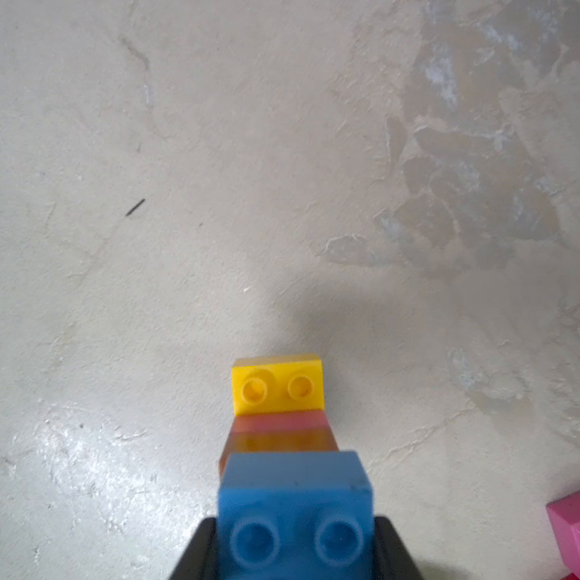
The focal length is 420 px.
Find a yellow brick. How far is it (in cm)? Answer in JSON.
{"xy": [277, 385], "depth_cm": 15.5}
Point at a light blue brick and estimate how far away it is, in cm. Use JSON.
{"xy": [294, 500], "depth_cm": 8.6}
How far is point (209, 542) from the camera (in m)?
0.084
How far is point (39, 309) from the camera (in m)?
0.202
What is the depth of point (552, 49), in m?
0.212
